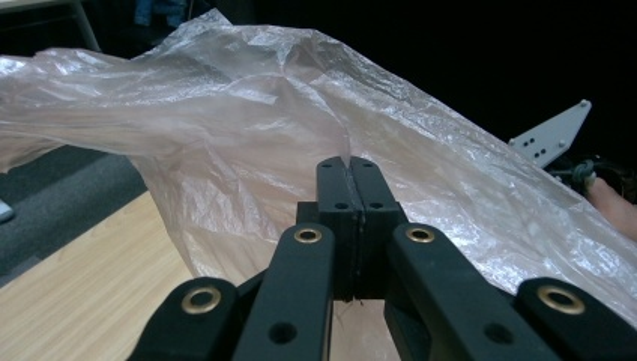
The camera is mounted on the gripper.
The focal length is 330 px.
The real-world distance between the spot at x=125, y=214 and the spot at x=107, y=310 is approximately fourteen centimetres.
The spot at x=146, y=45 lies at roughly one hundred sixty-six centimetres from the camera.
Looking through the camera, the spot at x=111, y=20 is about one hundred eighty-three centimetres away.
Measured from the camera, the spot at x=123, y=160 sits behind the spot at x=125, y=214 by one hundred twenty centimetres.
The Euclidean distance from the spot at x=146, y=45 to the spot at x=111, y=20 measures forty centimetres.
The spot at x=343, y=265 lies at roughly nine centimetres from the camera.
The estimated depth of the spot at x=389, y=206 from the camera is nine centimetres.
